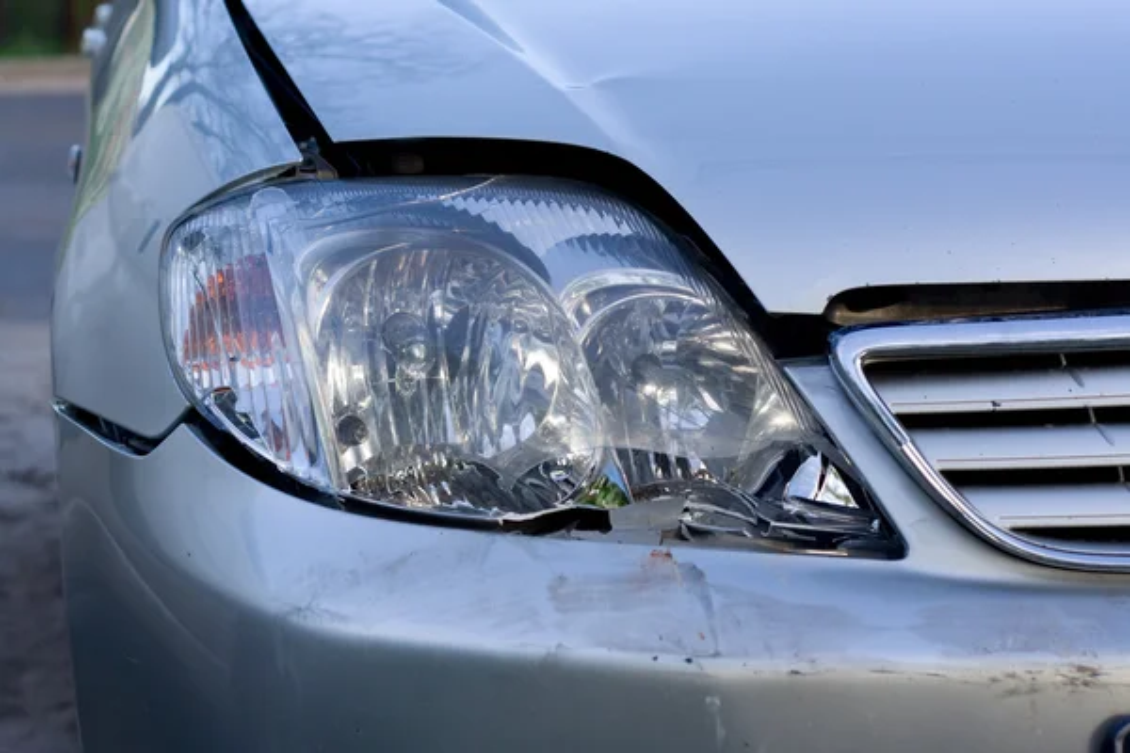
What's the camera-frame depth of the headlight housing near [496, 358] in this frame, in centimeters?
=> 142.2 cm.
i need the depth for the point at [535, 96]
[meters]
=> 1.477 m.
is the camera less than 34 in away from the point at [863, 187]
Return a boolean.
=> False
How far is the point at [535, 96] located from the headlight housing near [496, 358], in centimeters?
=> 19.2 cm.
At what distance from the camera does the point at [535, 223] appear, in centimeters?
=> 146.3 cm.
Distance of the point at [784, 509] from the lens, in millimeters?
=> 1391 mm.
